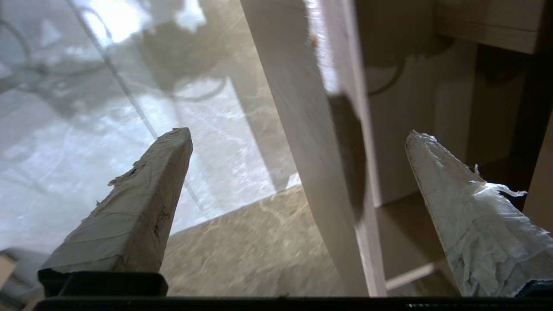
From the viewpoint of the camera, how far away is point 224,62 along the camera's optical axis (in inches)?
20.24

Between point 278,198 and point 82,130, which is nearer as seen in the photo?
point 82,130

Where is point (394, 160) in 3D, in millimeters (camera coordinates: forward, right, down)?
(400, 167, 4)

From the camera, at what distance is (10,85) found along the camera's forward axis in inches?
17.85

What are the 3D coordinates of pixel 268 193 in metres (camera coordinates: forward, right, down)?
(0.702, -0.025, 0.092)

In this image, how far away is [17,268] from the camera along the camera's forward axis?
643mm

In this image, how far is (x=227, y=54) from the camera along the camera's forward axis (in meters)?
0.509

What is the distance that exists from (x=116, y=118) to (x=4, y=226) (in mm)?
362

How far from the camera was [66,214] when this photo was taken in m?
0.599

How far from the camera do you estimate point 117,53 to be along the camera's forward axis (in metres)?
0.466

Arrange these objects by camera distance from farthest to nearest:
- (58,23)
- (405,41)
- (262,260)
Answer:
(262,260) → (58,23) → (405,41)

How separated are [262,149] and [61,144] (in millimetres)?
392

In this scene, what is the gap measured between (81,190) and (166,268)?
0.248 metres

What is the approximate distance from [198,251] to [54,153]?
35.2 cm

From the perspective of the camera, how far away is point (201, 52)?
49.6 cm

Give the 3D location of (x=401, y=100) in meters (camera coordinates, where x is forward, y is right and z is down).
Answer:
(0.360, 0.160, -0.074)

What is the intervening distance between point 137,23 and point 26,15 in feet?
0.504

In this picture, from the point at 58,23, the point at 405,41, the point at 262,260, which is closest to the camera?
the point at 405,41

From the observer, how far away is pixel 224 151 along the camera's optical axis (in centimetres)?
61.0

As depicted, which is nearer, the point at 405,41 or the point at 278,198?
the point at 405,41

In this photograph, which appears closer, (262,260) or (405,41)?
(405,41)

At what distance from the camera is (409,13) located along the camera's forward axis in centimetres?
31.2

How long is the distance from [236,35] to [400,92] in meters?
0.305
